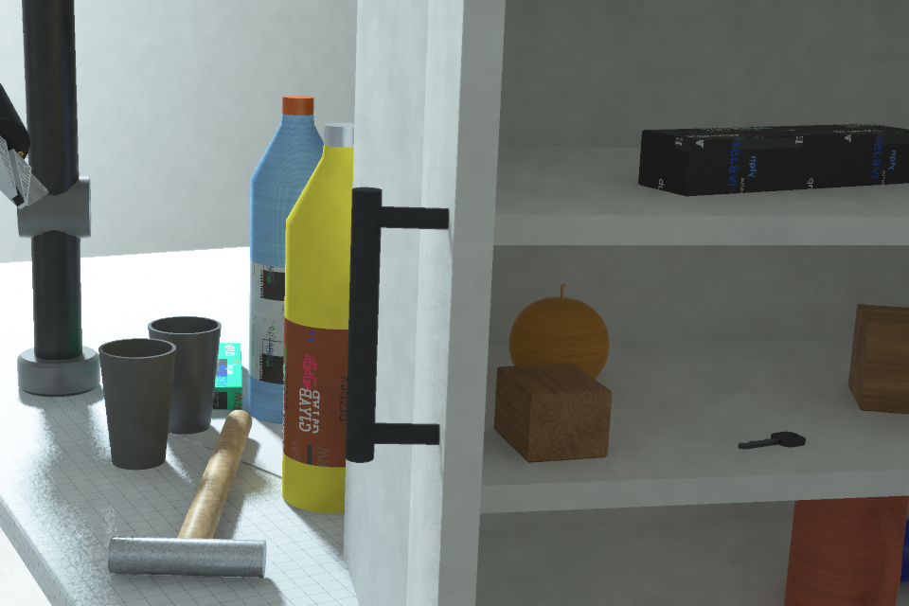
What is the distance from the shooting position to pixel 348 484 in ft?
3.358

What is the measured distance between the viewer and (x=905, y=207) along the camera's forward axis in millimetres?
802

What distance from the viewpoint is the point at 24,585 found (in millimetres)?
2820

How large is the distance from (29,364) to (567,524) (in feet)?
2.005

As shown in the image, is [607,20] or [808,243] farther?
[607,20]

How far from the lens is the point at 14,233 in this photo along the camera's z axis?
416.7 centimetres

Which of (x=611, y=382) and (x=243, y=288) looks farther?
(x=243, y=288)

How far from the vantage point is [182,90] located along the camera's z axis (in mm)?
4626

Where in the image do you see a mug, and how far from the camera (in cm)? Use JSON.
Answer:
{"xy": [846, 551], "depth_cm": 91.8}

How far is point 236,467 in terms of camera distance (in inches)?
46.68

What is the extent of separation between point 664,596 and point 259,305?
1.727 ft

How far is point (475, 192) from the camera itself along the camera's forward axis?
479 mm

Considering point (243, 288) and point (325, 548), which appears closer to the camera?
point (325, 548)

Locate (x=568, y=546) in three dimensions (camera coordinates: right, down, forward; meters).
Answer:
(0.086, 0.184, 1.052)

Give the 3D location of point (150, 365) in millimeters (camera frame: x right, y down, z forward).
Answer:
(-260, 53, 1188)

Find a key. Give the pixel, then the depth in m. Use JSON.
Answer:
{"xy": [776, 440], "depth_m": 0.842}

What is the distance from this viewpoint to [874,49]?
1049mm

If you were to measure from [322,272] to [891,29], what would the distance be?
471 mm

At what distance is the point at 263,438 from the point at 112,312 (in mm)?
519
